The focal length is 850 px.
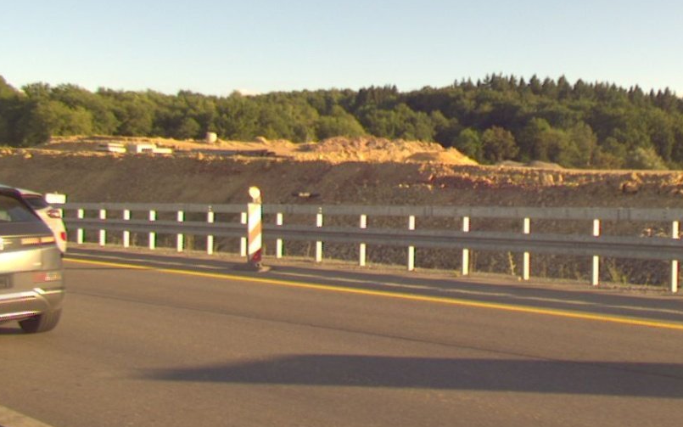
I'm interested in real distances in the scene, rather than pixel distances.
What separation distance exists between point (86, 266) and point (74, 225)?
0.40 metres

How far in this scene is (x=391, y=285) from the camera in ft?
42.6

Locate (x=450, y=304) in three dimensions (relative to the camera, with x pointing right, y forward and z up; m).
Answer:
(1.37, 10.64, -1.12)

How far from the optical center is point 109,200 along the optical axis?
125 feet

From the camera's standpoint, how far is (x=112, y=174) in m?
41.4

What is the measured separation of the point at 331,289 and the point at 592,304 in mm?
4084

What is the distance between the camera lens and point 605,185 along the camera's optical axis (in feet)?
68.2

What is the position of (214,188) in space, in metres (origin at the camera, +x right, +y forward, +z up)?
(-4.92, 34.16, 0.97)

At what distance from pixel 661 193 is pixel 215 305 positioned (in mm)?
12548

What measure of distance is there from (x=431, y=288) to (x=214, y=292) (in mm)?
3175

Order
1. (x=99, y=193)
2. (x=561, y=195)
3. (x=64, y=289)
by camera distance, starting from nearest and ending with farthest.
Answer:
(x=64, y=289), (x=561, y=195), (x=99, y=193)

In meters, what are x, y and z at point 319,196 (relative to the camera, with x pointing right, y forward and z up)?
(-0.70, 28.26, 0.56)

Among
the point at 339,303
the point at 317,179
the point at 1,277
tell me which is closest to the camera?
the point at 1,277

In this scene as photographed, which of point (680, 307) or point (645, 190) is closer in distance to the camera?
point (680, 307)

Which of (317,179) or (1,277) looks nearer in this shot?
(1,277)

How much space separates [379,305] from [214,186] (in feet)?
79.3

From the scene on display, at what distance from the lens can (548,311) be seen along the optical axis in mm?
9769

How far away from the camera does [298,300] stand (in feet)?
37.8

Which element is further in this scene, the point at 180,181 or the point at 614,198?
the point at 180,181

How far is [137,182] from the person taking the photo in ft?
126

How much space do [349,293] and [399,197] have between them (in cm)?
1360

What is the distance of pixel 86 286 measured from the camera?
795 centimetres

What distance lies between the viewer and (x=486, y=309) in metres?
10.1
